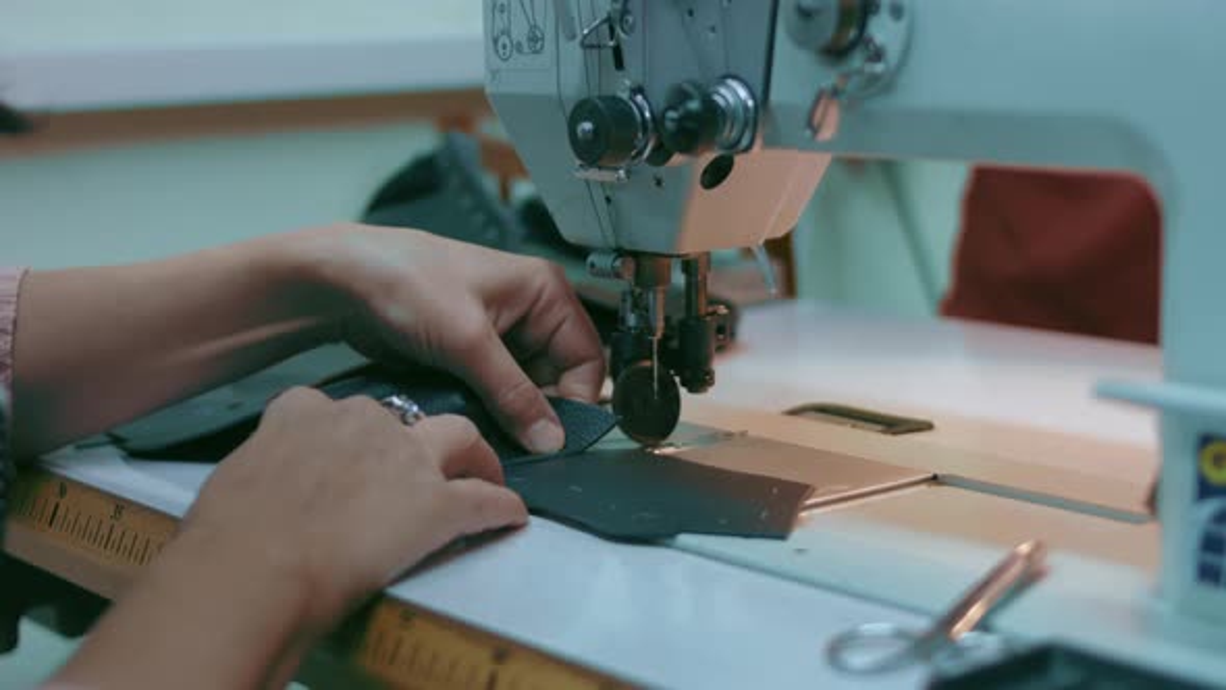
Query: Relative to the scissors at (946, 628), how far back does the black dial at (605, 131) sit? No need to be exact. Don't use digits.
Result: Fourteen centimetres
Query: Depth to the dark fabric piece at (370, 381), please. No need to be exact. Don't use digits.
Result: One hundred two centimetres
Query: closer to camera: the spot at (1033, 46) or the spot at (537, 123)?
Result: The spot at (1033, 46)
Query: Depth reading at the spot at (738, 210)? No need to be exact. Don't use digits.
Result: Ninety-five centimetres
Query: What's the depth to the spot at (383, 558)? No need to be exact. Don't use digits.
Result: Eighty-four centimetres
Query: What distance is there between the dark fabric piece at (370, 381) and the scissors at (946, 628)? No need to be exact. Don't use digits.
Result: Thirty-five centimetres
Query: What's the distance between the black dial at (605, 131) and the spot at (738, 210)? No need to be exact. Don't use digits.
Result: Eight centimetres
